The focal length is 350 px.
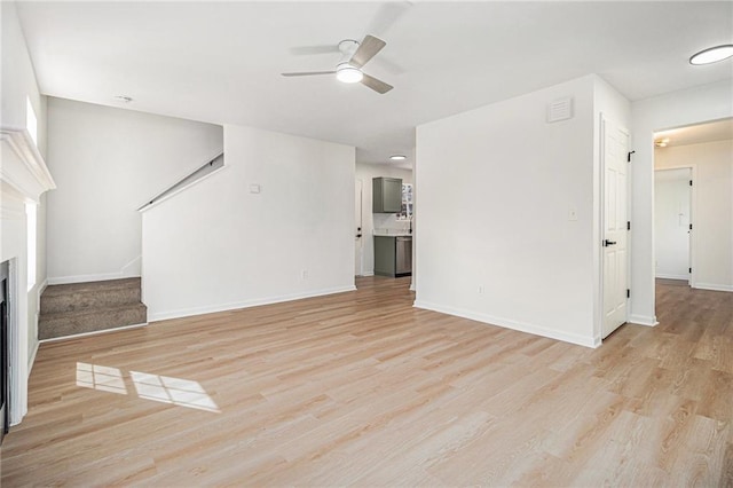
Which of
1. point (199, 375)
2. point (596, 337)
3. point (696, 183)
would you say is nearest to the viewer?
point (199, 375)

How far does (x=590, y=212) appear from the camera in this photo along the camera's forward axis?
3.26m

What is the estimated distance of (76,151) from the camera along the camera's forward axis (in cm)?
439

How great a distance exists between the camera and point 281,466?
5.41ft

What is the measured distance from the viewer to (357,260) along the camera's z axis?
8.06 m

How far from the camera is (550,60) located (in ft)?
9.63

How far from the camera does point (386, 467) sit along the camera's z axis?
5.37 feet

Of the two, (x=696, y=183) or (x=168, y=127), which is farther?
(x=696, y=183)

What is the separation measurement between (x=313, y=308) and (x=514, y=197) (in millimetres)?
2970

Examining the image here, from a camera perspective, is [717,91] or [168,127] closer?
[717,91]

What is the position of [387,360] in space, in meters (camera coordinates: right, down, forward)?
(0.18, 1.00, 2.97)

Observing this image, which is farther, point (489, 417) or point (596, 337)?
point (596, 337)

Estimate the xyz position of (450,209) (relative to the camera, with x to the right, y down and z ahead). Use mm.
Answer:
(1106, -459, 4539)

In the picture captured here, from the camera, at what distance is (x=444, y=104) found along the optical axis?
4.03 m

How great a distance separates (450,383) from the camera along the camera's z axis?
252 cm

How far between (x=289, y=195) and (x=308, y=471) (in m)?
4.35

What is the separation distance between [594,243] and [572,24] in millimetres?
1901

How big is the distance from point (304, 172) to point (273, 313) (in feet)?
7.60

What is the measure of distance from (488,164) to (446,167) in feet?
2.04

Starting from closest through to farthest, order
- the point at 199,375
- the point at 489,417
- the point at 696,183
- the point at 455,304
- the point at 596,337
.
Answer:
the point at 489,417, the point at 199,375, the point at 596,337, the point at 455,304, the point at 696,183

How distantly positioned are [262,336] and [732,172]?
788cm

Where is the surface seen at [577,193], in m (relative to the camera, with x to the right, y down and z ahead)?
(2.05, -0.49, 3.35)

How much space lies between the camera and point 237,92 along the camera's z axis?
3615 mm
